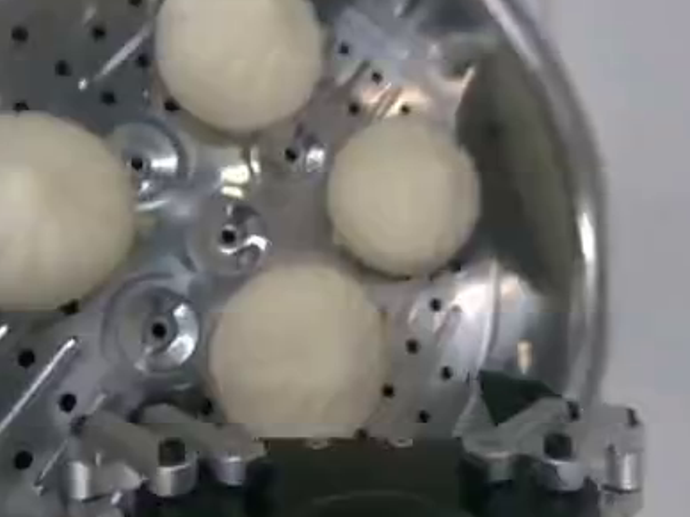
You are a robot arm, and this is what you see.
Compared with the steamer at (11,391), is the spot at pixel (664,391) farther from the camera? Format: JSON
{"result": true}
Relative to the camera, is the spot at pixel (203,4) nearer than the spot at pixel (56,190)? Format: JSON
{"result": false}
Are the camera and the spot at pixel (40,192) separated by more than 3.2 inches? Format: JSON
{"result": true}
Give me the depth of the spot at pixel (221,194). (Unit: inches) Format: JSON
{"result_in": 10.2}
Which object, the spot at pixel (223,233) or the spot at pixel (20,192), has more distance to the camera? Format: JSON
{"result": "spot at pixel (223,233)"}
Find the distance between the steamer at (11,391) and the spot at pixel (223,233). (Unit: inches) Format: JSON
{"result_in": 4.1}
